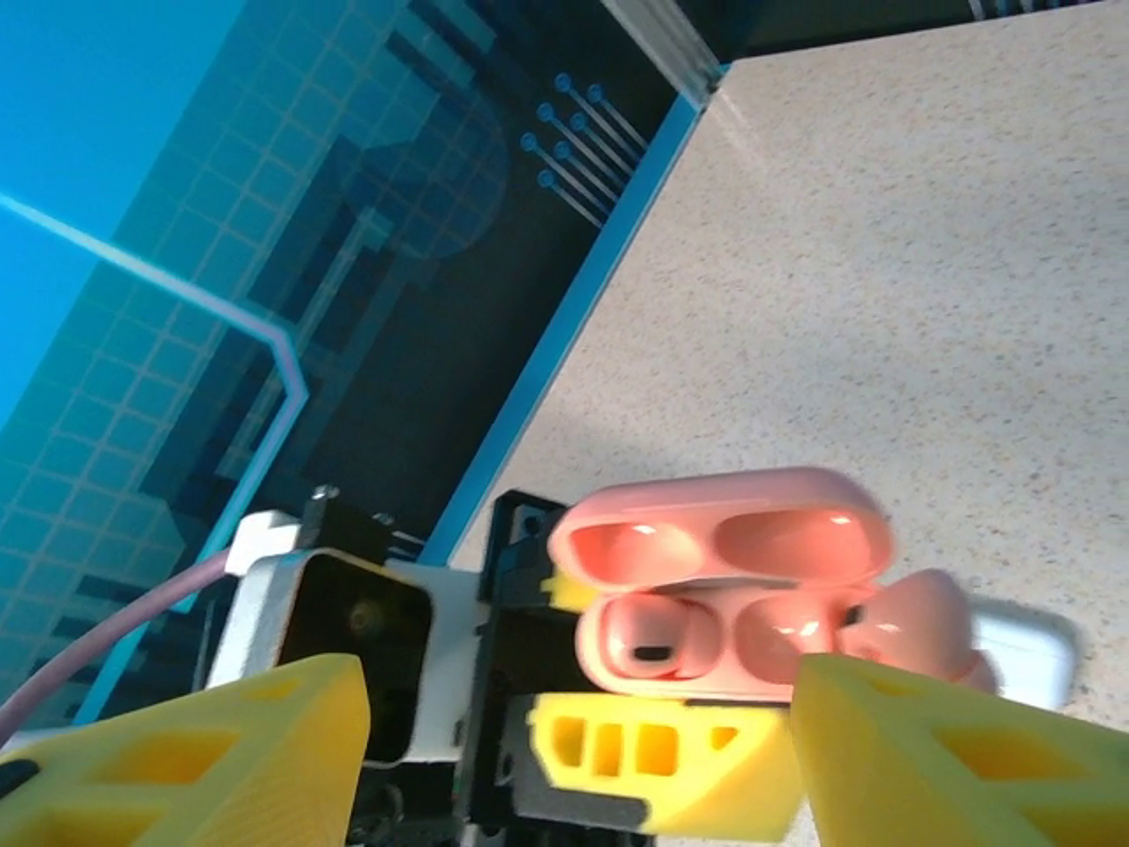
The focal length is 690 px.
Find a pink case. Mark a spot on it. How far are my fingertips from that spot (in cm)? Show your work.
Where the fingertips would meet: at (577, 687), depth ≈ 9.3 cm
Pink case: at (731, 574), depth ≈ 12.3 cm
Forward = object depth − fingertip depth = 12.3 − 9.3 = 3.0 cm
Right of the fingertips ≈ 2.8 cm
Down from the fingertips ≈ -0.9 cm
Distance = √(forward² + right² + down²) = √(3.0² + 2.8² + (-0.9)²) = 4.2 cm
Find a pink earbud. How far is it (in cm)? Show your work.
Location: (657, 636)
Opposite edges: (605, 636), (720, 636)
Apparent size = 720 − 605 = 115 px
Real size ≈ 2.1 cm
Depth = focal length × real size / apparent size = 690 × 2.1 / 115 = 12.6 cm
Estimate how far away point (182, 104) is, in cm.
56.1
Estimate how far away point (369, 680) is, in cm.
14.9
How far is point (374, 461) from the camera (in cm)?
74.9
